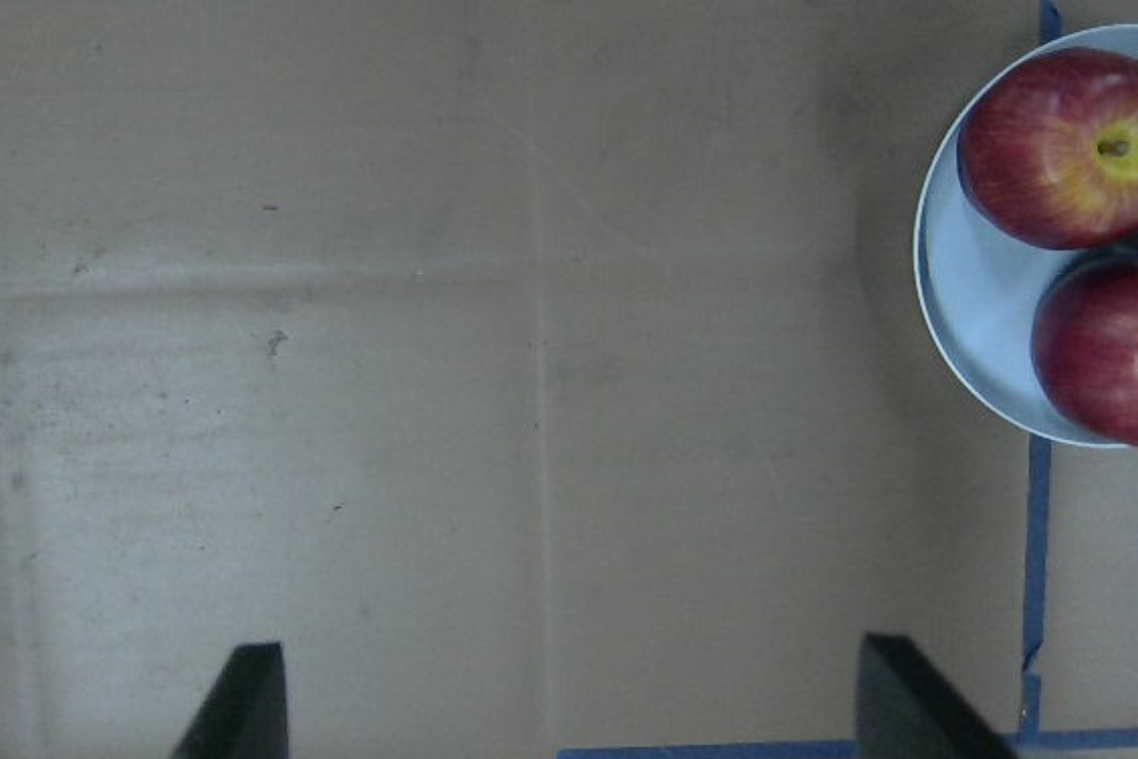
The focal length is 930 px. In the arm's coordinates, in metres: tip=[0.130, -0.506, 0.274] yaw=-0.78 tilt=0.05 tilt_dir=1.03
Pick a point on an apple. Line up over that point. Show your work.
Apple: at (1050, 136)
Going straight down, the gripper lands at: (532, 419)
Offset right in the image ~ 0.197 m
Offset up in the image ~ 0.116 m
Image right, in the arm's axes = (cos(yaw), sin(yaw)) = (cos(-0.78), sin(-0.78)) = (0.711, -0.703)
Image up, in the arm's axes = (-sin(yaw), cos(yaw)) = (0.703, 0.711)
Move = offset right * image right + offset up * image up = 0.197 * (0.711, -0.703) + 0.116 * (0.703, 0.711) = (0.222, -0.056) m
Goal = tip + move = (0.130, -0.506) + (0.222, -0.056) = (0.352, -0.562) m
Distance to move = sqrt(0.222**2 + (-0.056)**2) = 0.229 m
Lined up already (within 0.02 m)? 0.229 >= 0.02, so no
